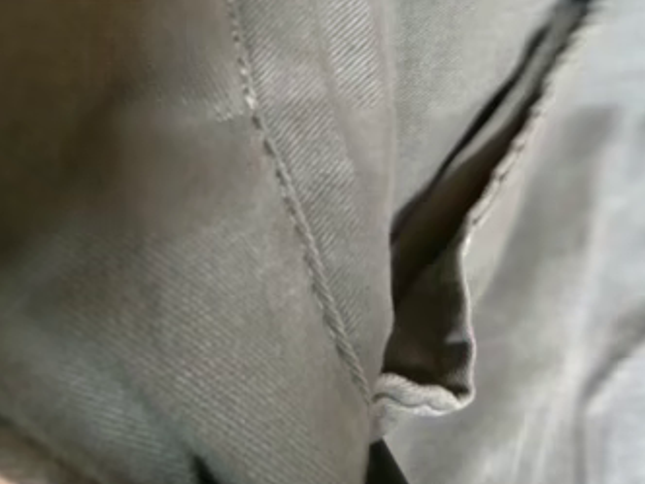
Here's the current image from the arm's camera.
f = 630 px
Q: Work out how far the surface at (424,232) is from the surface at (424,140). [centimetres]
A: 3.2 cm
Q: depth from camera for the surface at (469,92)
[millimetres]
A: 214 mm
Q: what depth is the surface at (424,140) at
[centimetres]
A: 21.8 cm
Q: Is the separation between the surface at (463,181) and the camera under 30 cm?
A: Yes
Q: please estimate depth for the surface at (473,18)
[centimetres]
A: 20.6 cm
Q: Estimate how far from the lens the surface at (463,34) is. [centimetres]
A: 20.8 cm
